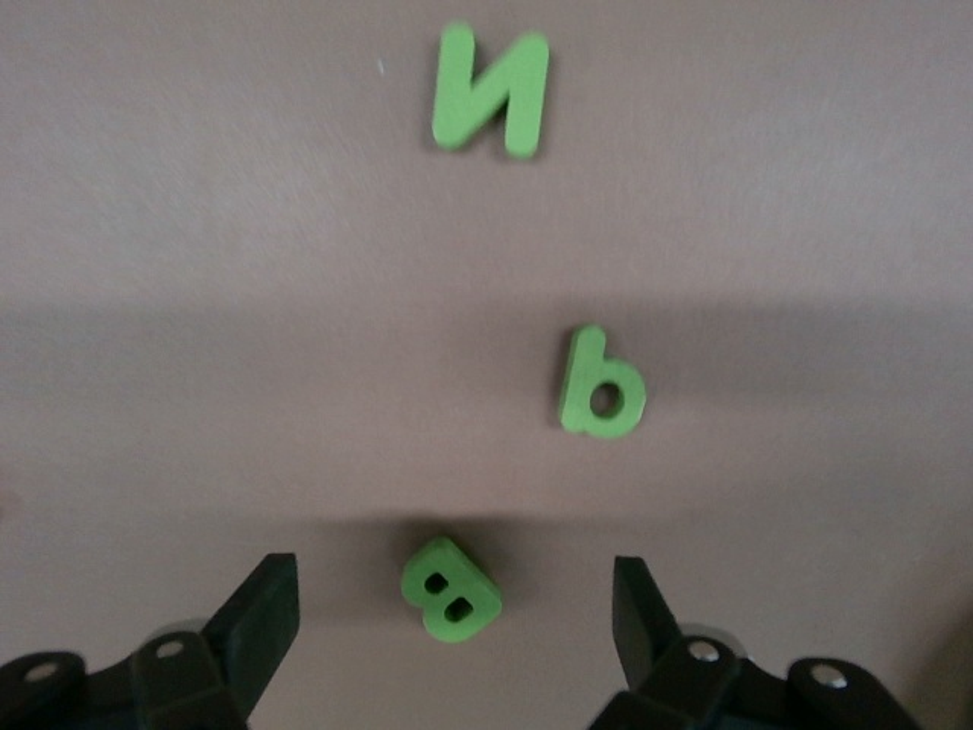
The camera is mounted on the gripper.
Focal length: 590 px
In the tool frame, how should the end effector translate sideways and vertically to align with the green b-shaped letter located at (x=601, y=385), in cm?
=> Go 4.4 centimeters right and 5.6 centimeters up.
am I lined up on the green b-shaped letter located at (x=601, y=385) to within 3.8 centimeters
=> no
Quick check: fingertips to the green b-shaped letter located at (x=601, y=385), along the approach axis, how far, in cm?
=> It's 2.4 centimeters.
